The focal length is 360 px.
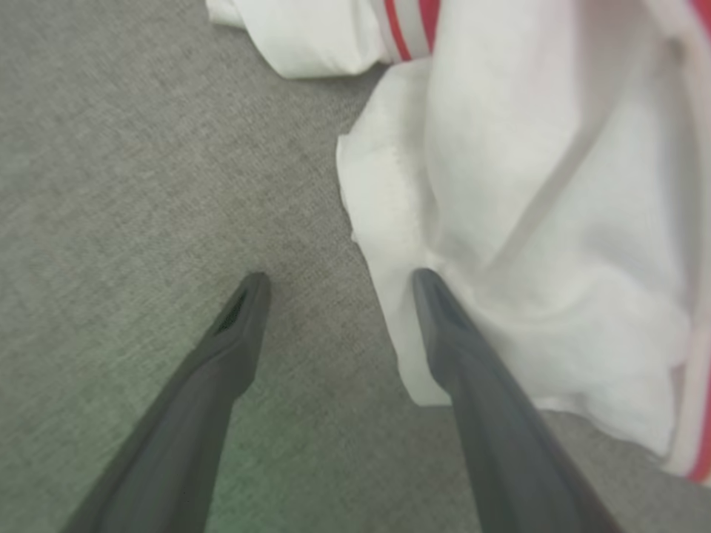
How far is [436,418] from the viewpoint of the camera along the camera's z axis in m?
0.10

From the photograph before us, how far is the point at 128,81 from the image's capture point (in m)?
0.11

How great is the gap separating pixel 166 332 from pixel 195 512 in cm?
5.2

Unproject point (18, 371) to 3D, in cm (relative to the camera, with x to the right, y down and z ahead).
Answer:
(-9.2, 2.9, 9.7)

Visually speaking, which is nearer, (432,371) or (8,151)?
(432,371)

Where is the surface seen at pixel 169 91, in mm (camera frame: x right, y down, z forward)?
(-59, -56, 113)

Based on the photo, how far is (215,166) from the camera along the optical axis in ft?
0.36

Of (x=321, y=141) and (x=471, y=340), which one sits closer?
(x=471, y=340)

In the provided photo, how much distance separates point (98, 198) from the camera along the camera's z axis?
10.6 cm

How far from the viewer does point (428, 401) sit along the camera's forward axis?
10.3 centimetres

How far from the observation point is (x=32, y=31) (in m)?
0.12

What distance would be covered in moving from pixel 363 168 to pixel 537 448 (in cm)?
7.8

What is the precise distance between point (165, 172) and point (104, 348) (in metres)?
0.05

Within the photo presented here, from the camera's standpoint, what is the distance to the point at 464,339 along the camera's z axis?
7.8 centimetres

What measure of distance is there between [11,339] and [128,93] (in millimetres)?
80

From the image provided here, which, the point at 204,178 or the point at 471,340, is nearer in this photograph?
the point at 471,340

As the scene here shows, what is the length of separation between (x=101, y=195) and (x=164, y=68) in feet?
0.15

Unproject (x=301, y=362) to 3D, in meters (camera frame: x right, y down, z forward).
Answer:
(-0.015, 0.027, 0.102)

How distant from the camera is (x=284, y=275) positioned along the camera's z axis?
10.5 cm

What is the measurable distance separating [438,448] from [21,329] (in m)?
0.12

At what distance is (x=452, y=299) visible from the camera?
0.09m
